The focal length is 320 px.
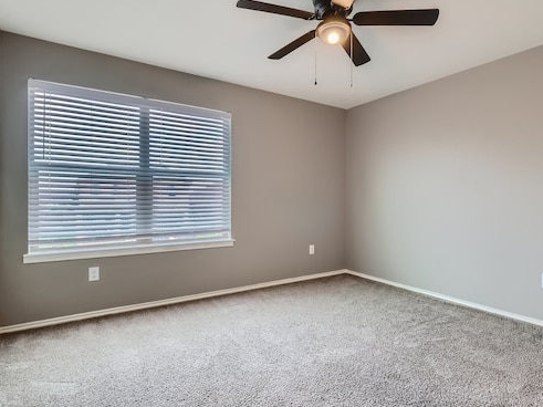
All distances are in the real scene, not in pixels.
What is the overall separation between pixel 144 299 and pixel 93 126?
5.39ft

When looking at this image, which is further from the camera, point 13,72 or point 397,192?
point 397,192

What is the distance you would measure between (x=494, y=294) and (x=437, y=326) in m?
0.76

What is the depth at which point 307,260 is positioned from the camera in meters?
4.16

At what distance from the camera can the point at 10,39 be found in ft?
8.86

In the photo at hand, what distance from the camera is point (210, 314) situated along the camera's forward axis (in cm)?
297

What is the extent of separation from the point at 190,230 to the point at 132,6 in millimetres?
2001

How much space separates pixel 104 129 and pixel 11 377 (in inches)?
76.7

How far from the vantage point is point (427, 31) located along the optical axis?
2337 mm

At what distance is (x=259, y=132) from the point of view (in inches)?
149

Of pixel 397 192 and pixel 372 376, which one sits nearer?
pixel 372 376

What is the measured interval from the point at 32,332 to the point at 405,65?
388 cm

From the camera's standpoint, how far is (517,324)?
251 cm

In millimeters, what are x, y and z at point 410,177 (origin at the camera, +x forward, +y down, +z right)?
(3556, -299, 1605)

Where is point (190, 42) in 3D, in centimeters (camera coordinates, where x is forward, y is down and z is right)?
(270, -132, -65)

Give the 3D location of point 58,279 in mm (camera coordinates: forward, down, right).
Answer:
(2863, 633, -1767)

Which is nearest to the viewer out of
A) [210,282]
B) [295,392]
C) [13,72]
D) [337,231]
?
[295,392]

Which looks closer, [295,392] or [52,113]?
[295,392]

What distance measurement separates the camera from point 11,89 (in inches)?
106

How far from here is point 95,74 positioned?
298 cm

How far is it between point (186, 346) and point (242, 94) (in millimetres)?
2630

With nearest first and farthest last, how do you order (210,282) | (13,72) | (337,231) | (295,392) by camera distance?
(295,392) → (13,72) → (210,282) → (337,231)

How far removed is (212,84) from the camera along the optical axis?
3509 mm
